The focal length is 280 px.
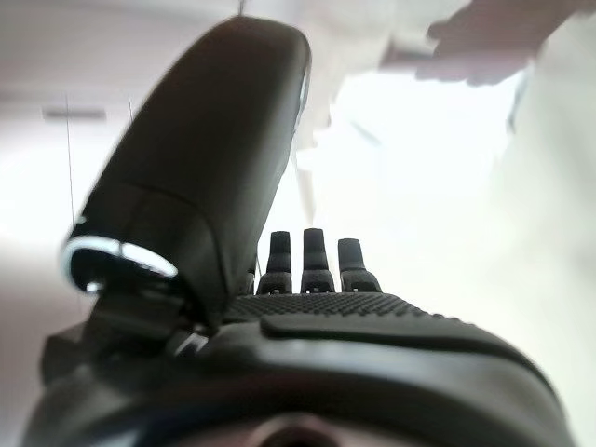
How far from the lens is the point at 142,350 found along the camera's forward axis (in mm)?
53

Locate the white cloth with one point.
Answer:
(439, 177)

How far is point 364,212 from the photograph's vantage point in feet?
1.317

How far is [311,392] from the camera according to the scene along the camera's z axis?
4.7 centimetres

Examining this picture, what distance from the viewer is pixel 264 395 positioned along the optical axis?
47 mm
